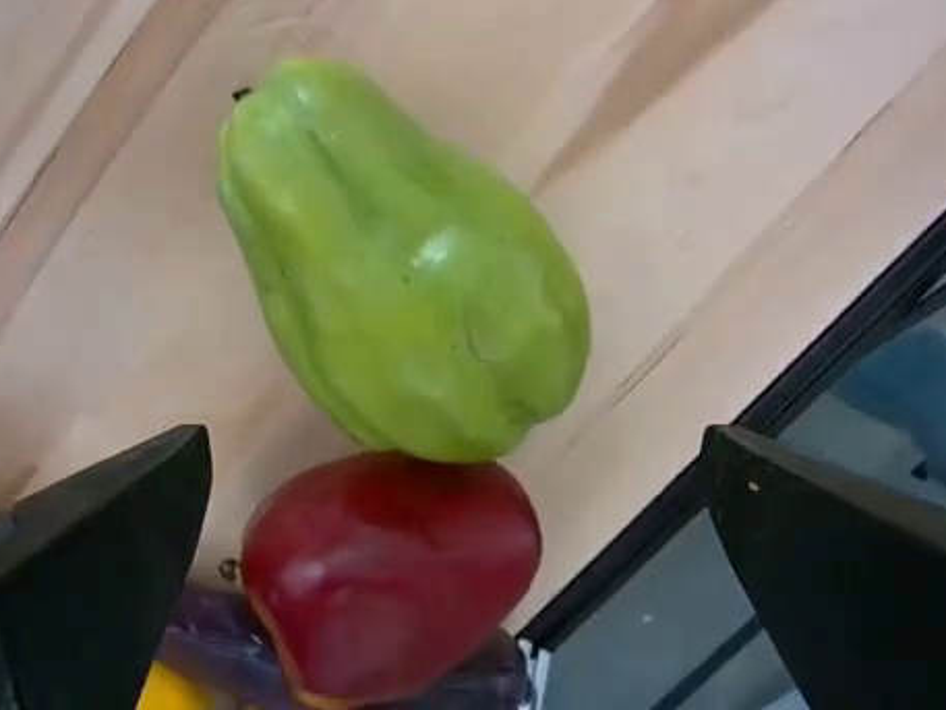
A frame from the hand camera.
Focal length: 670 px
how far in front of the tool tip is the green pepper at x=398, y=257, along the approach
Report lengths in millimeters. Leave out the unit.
42

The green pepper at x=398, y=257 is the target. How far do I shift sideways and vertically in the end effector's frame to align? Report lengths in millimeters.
left by 11, up by 24

